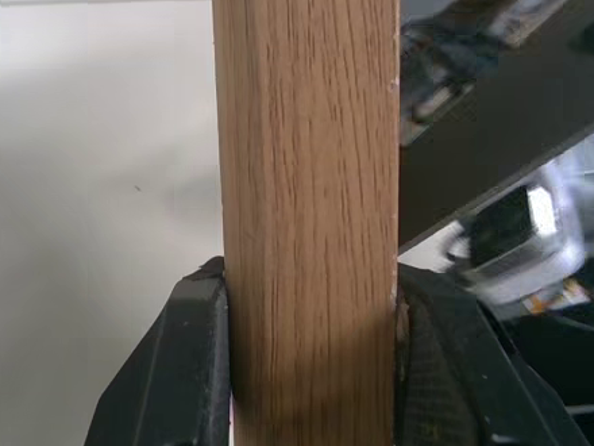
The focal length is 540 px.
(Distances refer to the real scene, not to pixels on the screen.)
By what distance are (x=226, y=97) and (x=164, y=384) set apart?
4.7 cm

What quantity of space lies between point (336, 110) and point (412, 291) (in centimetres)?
3.1

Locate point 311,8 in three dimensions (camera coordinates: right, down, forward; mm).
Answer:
(2, -32, 82)

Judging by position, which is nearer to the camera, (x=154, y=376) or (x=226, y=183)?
(x=154, y=376)

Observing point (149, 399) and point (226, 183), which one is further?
point (226, 183)

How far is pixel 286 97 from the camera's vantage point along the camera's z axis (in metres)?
0.083

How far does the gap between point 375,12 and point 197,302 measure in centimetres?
5.2

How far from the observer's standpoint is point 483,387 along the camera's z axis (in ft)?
0.213

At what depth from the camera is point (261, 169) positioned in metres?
0.082

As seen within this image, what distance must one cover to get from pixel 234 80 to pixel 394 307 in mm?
44

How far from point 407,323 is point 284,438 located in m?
0.027

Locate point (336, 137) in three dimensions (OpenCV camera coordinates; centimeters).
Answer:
(0.6, -1.3, 8.4)

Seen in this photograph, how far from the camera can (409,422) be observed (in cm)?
8.3

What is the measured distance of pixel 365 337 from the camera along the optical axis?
8.3 centimetres

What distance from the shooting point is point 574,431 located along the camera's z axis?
6.4 cm

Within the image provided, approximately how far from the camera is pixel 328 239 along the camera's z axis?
0.082 m

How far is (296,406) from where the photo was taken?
83 mm

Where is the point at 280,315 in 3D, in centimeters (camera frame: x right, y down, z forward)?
(-0.3, 1.4, 8.1)

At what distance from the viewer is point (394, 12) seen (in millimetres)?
84
